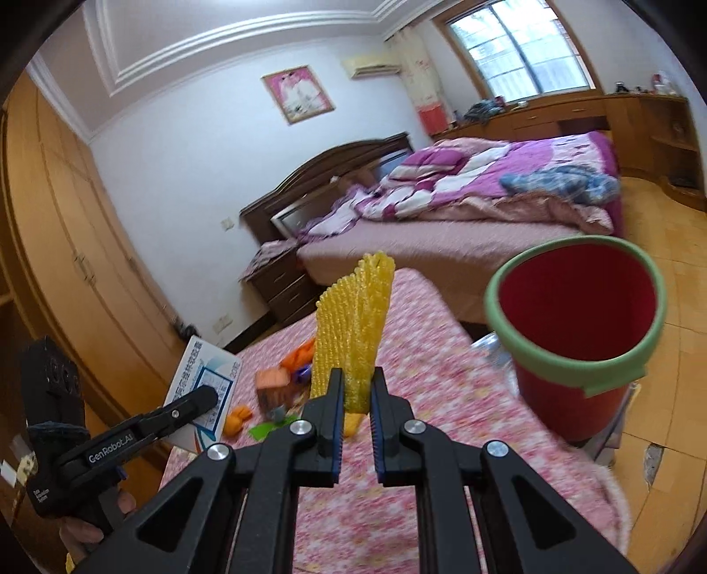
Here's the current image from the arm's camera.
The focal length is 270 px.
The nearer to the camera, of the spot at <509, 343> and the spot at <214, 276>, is the spot at <509, 343>.
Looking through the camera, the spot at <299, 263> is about 6.6ft away.
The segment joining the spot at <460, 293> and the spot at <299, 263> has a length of 4.6ft.
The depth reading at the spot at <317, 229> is 6.7ft.
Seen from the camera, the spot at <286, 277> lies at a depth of 6.5ft.
